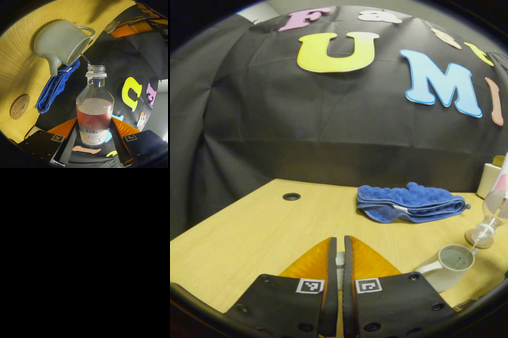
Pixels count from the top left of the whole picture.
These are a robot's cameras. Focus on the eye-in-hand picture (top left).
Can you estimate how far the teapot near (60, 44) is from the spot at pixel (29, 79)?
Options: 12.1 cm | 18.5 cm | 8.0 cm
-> 12.1 cm
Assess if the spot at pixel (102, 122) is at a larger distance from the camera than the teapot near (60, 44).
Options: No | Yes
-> Yes
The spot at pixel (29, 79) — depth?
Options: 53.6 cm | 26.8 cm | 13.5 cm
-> 13.5 cm
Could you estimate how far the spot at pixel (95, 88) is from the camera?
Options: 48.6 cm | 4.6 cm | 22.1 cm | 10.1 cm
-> 10.1 cm
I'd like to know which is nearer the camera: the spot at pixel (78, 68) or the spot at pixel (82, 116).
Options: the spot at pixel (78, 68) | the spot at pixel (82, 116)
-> the spot at pixel (82, 116)
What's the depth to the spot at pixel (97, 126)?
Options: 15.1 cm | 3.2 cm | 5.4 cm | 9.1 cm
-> 9.1 cm
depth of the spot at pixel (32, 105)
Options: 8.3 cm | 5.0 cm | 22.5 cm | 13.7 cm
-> 22.5 cm
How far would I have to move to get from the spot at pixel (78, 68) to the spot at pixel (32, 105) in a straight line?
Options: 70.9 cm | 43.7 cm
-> 43.7 cm
